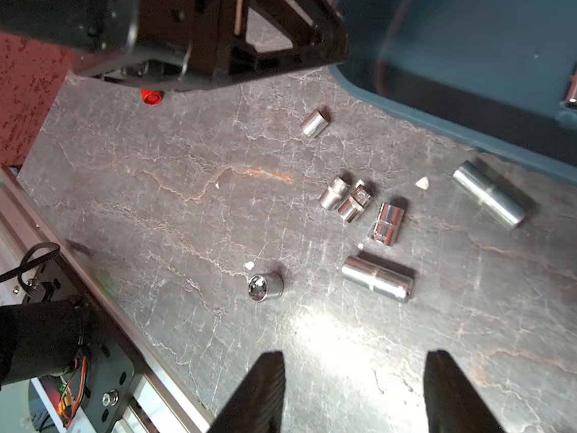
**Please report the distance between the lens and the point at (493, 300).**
The depth is 20 centimetres.

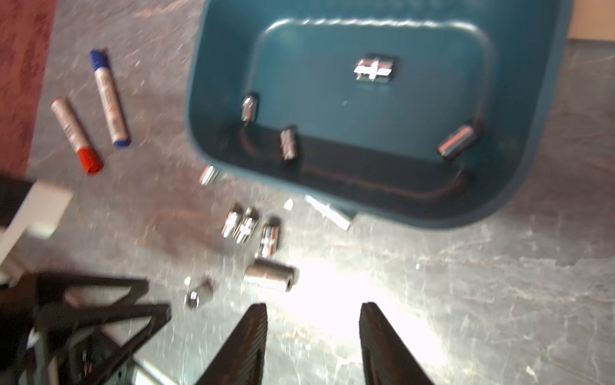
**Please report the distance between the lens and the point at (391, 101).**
The depth is 20 centimetres.

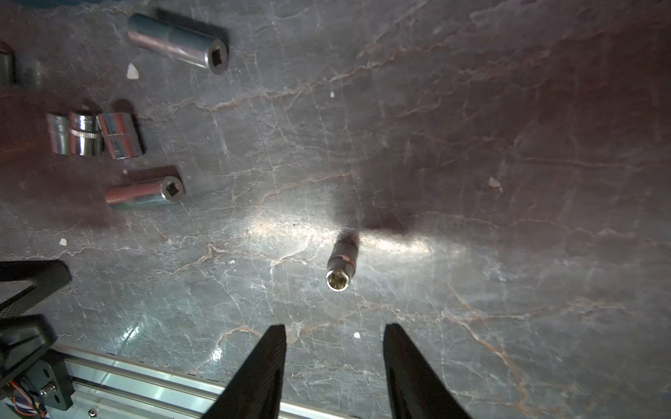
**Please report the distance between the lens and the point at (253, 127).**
The depth is 14 centimetres.

